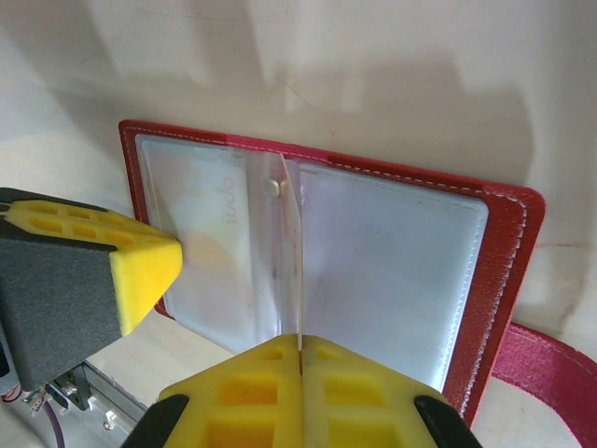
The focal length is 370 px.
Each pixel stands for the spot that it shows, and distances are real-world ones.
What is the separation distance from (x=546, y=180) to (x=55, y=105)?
0.216 meters

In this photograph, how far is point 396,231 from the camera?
10.8cm

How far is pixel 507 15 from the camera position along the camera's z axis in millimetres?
78

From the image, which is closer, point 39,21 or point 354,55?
point 354,55

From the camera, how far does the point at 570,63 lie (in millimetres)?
75

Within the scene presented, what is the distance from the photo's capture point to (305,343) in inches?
3.34

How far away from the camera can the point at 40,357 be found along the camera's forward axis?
0.405 feet

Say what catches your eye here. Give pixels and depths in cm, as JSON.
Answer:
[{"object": "holder", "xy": [504, 280], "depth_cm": 9.7}]

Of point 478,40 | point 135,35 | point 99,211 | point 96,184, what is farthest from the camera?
point 96,184

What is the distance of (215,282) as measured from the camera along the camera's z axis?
164 millimetres

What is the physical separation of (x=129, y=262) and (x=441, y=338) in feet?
0.356

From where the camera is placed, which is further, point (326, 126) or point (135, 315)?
point (135, 315)

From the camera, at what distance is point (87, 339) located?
0.429 feet

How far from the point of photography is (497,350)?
10.5cm

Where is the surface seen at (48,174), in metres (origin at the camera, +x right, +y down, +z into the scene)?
(-0.152, -0.031, 0.222)

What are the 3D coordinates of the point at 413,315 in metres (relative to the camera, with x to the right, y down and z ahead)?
(0.037, 0.028, 0.114)

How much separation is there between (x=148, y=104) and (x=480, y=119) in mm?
124

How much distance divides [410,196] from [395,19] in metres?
0.045
